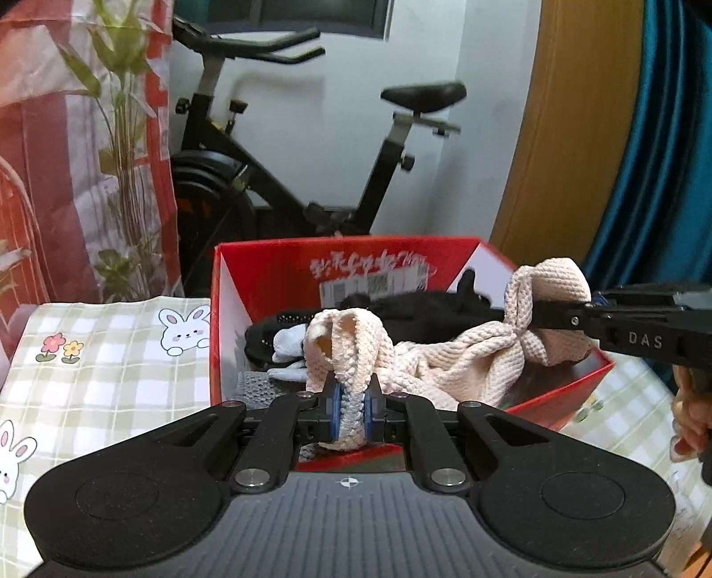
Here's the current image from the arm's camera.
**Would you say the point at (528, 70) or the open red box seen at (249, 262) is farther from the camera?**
The point at (528, 70) is further away.

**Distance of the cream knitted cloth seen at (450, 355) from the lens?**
Looks like 18.6cm.

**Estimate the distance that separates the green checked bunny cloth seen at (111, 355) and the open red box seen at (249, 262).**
Approximately 21.2cm.

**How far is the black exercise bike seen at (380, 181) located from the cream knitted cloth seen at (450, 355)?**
About 85.3cm apart.

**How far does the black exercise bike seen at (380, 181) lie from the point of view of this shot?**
It's about 94.5cm away.

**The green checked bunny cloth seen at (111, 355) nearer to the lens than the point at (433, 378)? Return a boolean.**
False

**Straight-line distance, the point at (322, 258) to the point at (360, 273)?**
Roughly 4.7cm.

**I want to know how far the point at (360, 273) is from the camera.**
It's 35.8cm away.

